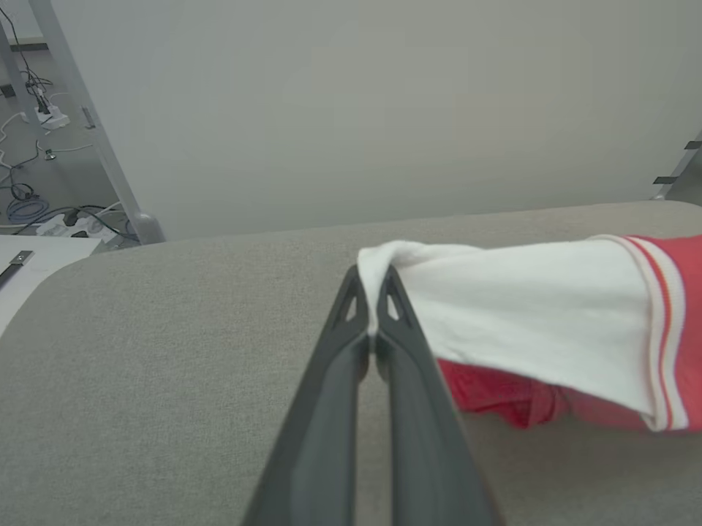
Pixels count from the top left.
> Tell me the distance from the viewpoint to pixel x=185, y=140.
60.9cm
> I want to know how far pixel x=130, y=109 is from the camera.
56.0cm
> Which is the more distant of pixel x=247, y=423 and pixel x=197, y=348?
pixel x=197, y=348
